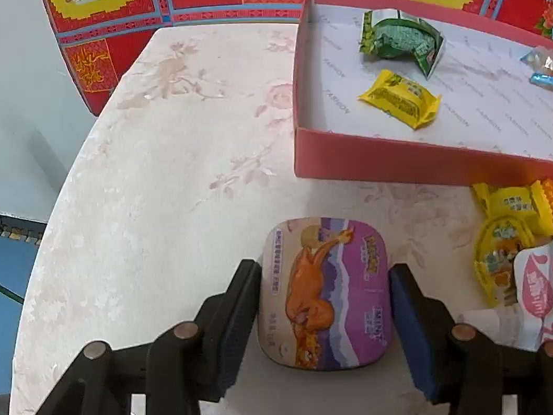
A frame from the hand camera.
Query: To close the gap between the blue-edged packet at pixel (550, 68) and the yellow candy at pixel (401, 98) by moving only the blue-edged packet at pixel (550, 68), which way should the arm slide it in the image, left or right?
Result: left
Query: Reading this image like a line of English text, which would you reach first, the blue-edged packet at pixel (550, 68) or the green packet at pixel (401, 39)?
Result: the green packet
